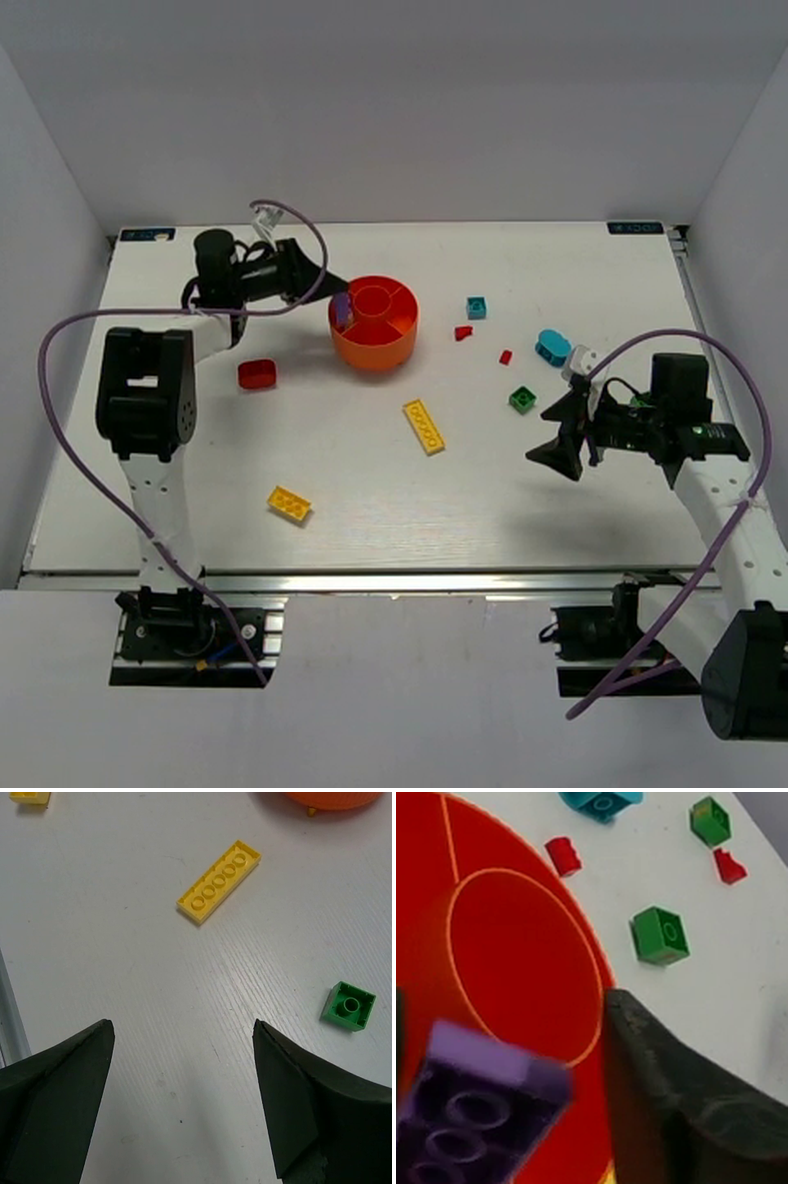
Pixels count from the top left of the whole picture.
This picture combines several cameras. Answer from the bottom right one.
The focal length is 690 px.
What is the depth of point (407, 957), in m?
0.190
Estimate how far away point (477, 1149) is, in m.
0.145
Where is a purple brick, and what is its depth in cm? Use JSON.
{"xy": [477, 1121], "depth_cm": 13.9}
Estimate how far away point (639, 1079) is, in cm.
9.3
